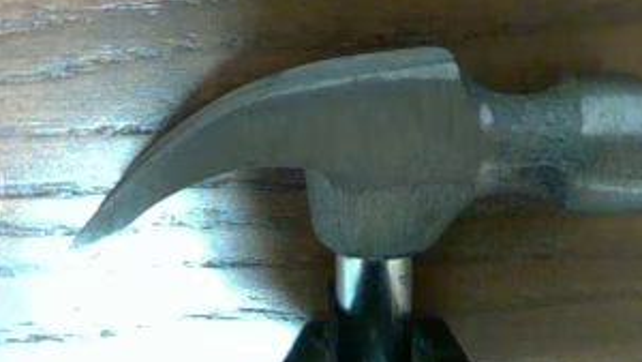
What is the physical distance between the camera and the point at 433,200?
7.9 centimetres

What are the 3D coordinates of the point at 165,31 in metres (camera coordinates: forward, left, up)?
(0.087, 0.019, 0.019)

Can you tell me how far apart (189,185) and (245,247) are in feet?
0.041

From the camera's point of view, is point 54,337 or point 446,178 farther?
point 54,337

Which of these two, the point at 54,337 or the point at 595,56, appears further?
the point at 54,337

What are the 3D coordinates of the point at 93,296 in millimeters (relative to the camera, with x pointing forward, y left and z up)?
(101, 32, -16)

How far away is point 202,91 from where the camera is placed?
0.089 m

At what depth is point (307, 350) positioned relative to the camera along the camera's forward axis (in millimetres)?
85

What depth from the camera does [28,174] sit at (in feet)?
0.312

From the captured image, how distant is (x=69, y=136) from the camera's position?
93mm

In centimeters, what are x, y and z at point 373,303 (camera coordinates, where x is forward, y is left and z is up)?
(8.8, -0.7, -1.5)

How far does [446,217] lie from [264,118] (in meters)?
0.024

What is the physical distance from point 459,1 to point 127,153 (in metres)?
0.047

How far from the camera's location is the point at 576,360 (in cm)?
10.0

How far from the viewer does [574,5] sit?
0.268 feet

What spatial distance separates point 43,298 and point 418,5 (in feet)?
0.216

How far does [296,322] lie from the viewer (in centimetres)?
10.0

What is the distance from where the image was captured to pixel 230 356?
0.103 m

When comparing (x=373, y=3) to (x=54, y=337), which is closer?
(x=373, y=3)
